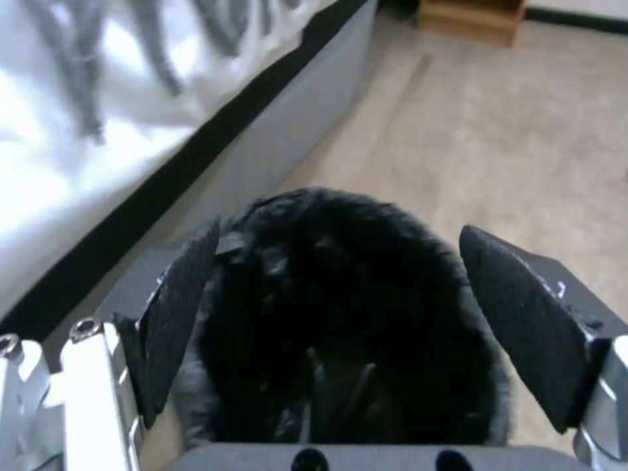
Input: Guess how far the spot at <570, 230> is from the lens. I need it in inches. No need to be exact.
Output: 28
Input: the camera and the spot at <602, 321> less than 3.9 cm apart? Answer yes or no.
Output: no
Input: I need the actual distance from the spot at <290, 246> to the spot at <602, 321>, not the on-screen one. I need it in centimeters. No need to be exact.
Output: 29
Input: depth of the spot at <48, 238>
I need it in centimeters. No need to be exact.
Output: 25
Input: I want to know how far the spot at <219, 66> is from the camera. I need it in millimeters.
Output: 377
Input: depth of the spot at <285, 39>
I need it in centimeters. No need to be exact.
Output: 51
